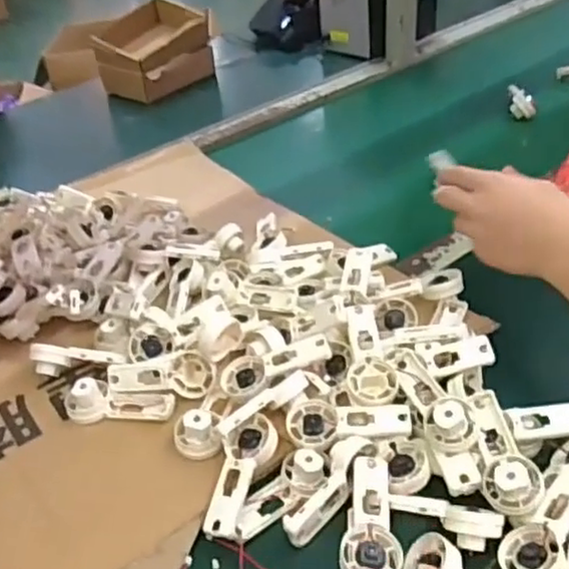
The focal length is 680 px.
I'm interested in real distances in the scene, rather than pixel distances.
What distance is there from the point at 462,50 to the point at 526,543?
1.113 meters

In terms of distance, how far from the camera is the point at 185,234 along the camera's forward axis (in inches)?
29.95

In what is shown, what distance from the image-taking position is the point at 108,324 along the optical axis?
2.110 ft

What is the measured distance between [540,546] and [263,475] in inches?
7.78

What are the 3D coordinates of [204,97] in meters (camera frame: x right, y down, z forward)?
(-0.146, -0.342, 1.253)

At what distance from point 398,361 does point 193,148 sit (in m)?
0.536

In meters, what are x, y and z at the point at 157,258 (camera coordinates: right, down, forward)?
(-0.131, -0.026, 0.706)

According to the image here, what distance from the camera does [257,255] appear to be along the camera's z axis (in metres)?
0.711

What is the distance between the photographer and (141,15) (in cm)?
127.8

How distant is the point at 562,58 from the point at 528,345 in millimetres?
706

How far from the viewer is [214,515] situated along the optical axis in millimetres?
484

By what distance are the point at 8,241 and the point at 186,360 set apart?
25.7 centimetres

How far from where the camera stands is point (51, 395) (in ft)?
1.988

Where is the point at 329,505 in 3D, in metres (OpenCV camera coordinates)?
(0.032, 0.159, 0.490)

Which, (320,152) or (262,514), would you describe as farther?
(320,152)

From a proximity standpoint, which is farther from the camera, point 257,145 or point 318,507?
point 257,145

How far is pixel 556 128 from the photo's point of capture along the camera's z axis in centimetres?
103.0

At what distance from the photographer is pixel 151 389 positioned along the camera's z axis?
0.584 metres

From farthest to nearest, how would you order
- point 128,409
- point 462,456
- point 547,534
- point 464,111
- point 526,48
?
point 526,48 → point 464,111 → point 128,409 → point 462,456 → point 547,534

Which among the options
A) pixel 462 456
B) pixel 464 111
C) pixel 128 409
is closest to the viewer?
pixel 462 456

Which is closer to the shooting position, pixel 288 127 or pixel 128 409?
pixel 128 409

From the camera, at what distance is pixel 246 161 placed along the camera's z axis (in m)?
1.022

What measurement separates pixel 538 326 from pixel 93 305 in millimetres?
492
